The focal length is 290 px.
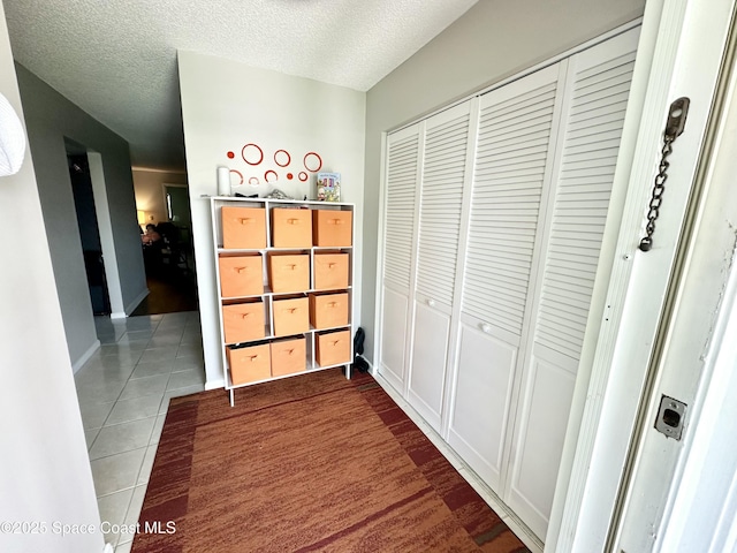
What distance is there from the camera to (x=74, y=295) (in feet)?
9.11

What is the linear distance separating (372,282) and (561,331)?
1.57 metres

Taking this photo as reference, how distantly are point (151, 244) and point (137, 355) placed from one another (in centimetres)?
530

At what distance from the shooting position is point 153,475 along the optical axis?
1.59m

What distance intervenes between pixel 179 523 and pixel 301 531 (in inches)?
22.7

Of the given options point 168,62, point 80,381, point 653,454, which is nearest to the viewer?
point 653,454

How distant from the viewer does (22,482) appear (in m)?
0.80

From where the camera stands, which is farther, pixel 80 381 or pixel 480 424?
pixel 80 381

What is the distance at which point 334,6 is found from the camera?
146cm

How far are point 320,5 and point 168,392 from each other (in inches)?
111

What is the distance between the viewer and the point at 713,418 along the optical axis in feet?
1.63

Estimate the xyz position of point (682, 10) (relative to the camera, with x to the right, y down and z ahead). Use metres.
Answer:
(0.54, -0.46, 0.50)

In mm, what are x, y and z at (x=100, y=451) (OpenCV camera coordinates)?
(-1622, 1057, 1736)

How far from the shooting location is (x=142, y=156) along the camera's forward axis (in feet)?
18.0

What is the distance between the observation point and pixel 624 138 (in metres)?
0.61

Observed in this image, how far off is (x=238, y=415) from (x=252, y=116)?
220cm

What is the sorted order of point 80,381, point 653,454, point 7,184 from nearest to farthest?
point 653,454, point 7,184, point 80,381

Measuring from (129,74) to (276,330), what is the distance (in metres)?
2.32

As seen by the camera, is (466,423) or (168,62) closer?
(466,423)

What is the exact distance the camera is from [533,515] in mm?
1309

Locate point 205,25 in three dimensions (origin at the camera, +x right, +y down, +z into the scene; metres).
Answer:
(-0.94, -1.44, 1.65)

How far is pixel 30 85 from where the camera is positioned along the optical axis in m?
2.23

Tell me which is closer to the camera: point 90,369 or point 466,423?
point 466,423
